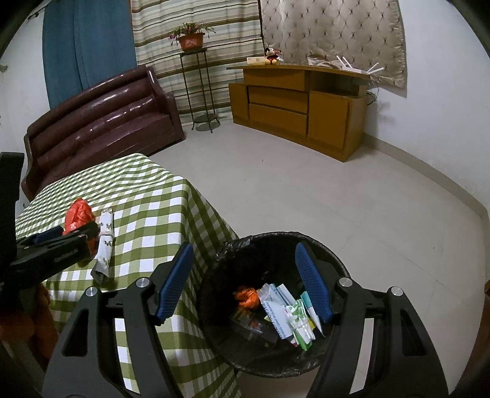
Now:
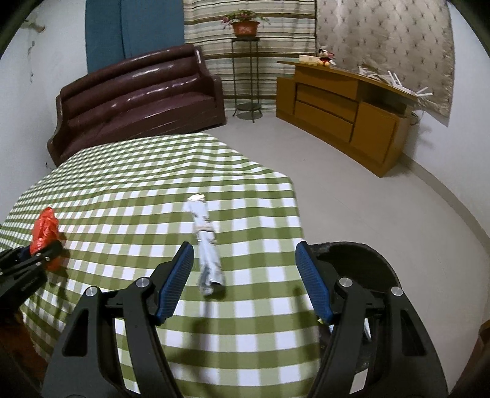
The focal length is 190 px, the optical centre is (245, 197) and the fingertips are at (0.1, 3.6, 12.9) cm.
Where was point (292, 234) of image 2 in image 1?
[168, 229]
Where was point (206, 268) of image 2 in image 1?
[96, 262]
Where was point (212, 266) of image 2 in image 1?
[99, 260]
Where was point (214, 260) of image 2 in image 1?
[103, 255]
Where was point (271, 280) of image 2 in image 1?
[141, 270]
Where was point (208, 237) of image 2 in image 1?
[105, 239]
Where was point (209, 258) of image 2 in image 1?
[99, 254]
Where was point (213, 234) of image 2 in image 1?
[111, 237]
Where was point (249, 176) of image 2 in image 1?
[153, 185]
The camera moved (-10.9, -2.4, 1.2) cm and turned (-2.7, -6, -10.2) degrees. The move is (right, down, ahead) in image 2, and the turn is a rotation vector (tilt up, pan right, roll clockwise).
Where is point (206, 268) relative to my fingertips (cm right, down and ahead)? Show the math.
In image 1: (96, 262)
Lens distortion: too large to triangulate
Estimated depth ≈ 14.2 cm
Right of the camera ≈ -3.2 cm
Down from the camera ≈ 5.7 cm
From the fingertips = (right, down, depth) - fingertips = (-3.2, 5.7, 14.2) - (0.1, 3.6, 12.9) = (-3.3, 2.1, 1.3) cm
Between the fingers? no
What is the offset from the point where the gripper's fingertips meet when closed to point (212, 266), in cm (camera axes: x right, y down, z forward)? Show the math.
In image 1: (99, 260)
Lens distortion: too large to triangulate
Estimated depth ≈ 14.1 cm
Right of the camera ≈ -2.7 cm
Down from the camera ≈ 5.5 cm
From the fingertips = (right, down, depth) - fingertips = (-2.7, 5.5, 14.1) - (0.1, 3.6, 12.9) = (-2.8, 1.9, 1.2) cm
Between the fingers? no
